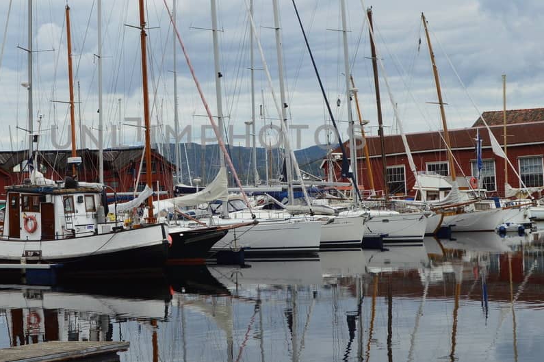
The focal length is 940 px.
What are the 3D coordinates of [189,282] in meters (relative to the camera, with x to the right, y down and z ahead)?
(-2.69, 3.31, 30.66)

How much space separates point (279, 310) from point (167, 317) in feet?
9.14

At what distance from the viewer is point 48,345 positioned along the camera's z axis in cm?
1671

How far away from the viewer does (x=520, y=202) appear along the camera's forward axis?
171ft

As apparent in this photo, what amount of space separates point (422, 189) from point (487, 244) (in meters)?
8.50

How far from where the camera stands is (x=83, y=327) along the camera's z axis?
70.1 feet

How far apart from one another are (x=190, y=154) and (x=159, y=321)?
4879 centimetres

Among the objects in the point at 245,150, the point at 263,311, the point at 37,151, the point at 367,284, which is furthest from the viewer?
the point at 245,150

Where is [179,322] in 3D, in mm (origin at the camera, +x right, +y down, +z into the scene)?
(-2154, 3286, 21816)

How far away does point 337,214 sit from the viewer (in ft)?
137

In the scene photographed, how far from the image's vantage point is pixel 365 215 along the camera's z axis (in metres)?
41.6

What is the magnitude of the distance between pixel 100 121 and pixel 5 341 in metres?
28.9

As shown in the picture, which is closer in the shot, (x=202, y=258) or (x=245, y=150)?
(x=202, y=258)

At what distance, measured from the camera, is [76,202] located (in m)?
33.2

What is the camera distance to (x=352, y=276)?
30.7 m

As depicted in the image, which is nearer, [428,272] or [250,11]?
[428,272]

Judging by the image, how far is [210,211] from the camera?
3856cm

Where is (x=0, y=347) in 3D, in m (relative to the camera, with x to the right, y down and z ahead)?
(-5.59, 3.42, 19.09)

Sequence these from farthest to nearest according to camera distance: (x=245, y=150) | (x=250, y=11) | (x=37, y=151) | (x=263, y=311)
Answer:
(x=245, y=150) > (x=250, y=11) > (x=37, y=151) > (x=263, y=311)

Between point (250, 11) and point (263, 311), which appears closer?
point (263, 311)

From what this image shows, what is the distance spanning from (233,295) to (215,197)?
9.85 meters

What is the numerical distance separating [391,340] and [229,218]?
21479 millimetres

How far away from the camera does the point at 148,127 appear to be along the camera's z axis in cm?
3238
